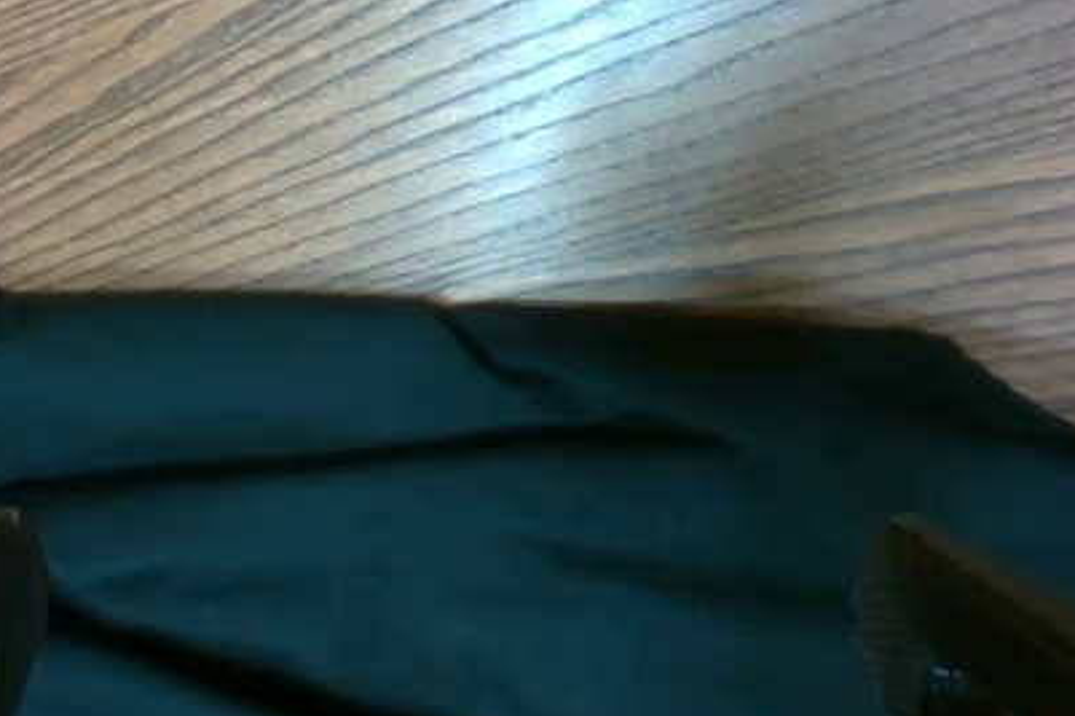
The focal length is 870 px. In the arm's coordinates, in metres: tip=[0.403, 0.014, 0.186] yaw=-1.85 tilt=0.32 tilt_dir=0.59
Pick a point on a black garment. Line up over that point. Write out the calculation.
Black garment: pixel (398, 510)
Going straight down, the gripper lands at: (599, 218)
Offset right in the image ≈ -0.067 m
Offset up in the image ≈ -0.110 m
Image right, in the arm's axes = (cos(yaw), sin(yaw)) = (cos(-1.85), sin(-1.85)) = (-0.276, -0.961)
Image up, in the arm's axes = (-sin(yaw), cos(yaw)) = (0.961, -0.276)
Move = offset right * image right + offset up * image up = -0.067 * (-0.276, -0.961) + (-0.110) * (0.961, -0.276) = (-0.087, 0.095) m
Target = tip + move = (0.403, 0.014) + (-0.087, 0.095) = (0.316, 0.109) m
Length of the move = sqrt((-0.087)^2 + 0.095^2) = 0.129 m
Lined up to begin with (within 0.02 m)? 0.129 >= 0.02, so no
